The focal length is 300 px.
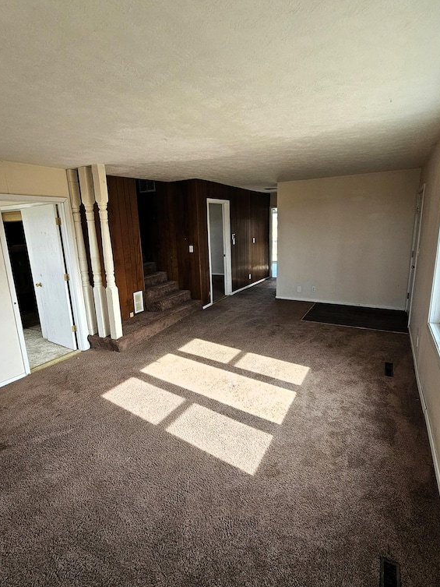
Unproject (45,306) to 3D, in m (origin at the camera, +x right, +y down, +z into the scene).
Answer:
(-2.72, 0.21, 4.67)

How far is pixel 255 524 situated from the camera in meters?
1.75

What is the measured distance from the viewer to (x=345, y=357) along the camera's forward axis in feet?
12.6

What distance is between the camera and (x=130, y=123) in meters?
2.28

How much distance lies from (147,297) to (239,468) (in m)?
3.78

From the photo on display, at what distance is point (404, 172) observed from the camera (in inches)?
203

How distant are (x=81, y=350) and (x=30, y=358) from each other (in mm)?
654

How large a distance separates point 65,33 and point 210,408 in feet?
9.08

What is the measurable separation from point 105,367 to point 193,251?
2.90 metres

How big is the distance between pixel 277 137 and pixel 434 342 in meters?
2.26

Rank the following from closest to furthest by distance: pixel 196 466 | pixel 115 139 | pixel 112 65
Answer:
1. pixel 112 65
2. pixel 196 466
3. pixel 115 139

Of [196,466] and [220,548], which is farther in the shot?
[196,466]

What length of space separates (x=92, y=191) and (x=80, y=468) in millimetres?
3277

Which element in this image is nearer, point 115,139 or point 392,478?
point 392,478

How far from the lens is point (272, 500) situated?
1.90 m

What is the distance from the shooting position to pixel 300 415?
2.73 m

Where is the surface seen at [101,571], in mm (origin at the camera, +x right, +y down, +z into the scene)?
(-606, 1419, 1533)

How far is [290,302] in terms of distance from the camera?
6.43 m

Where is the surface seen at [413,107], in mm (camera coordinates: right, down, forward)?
(1418, -1355, 2196)

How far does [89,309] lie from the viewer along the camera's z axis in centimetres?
446

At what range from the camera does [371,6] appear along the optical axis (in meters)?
1.11

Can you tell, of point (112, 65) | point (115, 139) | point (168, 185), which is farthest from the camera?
point (168, 185)

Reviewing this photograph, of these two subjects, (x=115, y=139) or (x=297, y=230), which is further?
(x=297, y=230)
